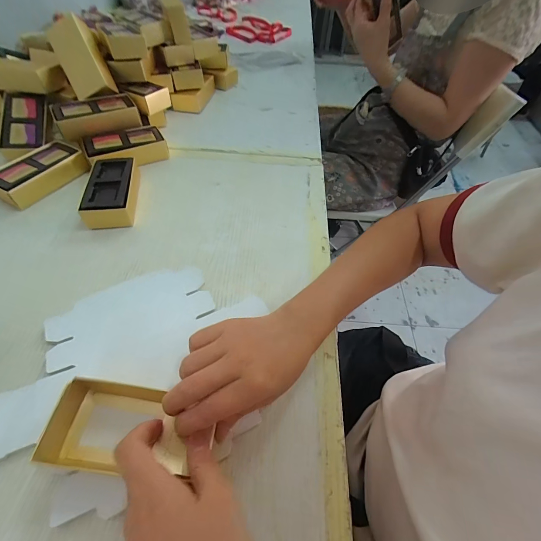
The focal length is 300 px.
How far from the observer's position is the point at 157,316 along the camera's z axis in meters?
0.299

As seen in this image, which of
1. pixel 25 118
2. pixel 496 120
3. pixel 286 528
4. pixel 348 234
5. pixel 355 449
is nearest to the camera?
pixel 286 528

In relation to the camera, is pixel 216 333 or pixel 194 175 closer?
pixel 216 333

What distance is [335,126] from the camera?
89.6 cm

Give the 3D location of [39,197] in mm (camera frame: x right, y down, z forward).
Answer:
(-315, -100, 404)

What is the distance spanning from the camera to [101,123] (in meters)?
0.451

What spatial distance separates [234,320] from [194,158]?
349 mm

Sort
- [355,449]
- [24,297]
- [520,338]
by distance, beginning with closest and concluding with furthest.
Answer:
1. [520,338]
2. [24,297]
3. [355,449]

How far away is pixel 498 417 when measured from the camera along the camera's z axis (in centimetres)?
18.5

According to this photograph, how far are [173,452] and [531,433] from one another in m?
0.221

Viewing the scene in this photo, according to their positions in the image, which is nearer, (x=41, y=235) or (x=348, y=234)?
(x=41, y=235)

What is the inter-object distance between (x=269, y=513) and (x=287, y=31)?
3.727 feet

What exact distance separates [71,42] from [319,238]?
1.567 feet

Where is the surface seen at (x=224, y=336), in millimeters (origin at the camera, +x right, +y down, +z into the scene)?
(-35, 50, 228)

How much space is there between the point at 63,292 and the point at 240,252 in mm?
196

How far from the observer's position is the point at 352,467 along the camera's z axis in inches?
13.56

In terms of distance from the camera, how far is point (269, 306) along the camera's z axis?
30.9 centimetres

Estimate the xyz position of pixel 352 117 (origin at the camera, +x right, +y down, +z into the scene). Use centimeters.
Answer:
(23.3, -43.4, 84.2)

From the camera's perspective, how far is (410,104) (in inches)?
26.78

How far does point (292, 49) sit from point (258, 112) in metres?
0.363

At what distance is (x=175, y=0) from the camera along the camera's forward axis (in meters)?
0.521

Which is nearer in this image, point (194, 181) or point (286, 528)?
point (286, 528)

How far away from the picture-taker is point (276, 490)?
22.6 centimetres
